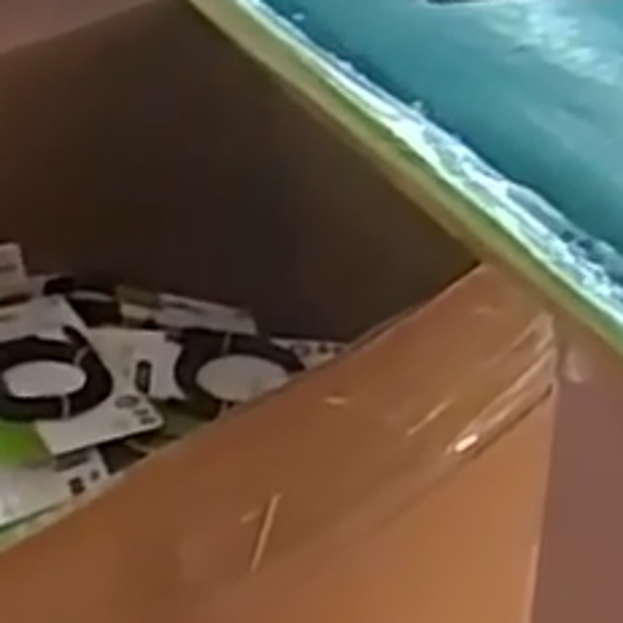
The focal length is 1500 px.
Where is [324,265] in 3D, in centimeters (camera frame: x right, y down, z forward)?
(1.0, -3.5, 113.7)

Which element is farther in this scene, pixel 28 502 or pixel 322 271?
pixel 322 271

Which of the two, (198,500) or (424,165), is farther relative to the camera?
(198,500)

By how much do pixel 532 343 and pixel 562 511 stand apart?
0.465 m

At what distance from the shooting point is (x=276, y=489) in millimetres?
795

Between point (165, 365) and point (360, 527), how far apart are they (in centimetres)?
16.7

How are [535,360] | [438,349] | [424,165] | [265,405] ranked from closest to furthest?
[424,165] → [265,405] → [438,349] → [535,360]

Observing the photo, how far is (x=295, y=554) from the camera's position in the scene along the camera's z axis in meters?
0.841

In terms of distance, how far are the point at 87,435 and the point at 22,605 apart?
0.163 meters

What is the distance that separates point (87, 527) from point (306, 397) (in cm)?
12.8

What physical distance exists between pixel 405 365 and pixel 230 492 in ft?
0.388

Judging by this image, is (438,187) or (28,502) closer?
(438,187)

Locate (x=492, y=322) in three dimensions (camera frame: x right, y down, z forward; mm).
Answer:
(102, 6, 856)

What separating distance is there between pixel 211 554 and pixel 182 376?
6.77 inches

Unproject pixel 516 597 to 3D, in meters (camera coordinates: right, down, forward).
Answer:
(0.146, 0.203, 1.086)

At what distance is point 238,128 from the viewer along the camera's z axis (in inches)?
40.36

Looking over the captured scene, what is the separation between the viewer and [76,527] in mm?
720

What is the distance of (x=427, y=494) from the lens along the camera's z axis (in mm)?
905

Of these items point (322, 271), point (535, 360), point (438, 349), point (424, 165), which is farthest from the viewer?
point (322, 271)

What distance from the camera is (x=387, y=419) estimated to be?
2.719ft

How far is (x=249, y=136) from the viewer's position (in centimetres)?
103.1

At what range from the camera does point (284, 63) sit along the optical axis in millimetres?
516

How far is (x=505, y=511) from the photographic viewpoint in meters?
0.992
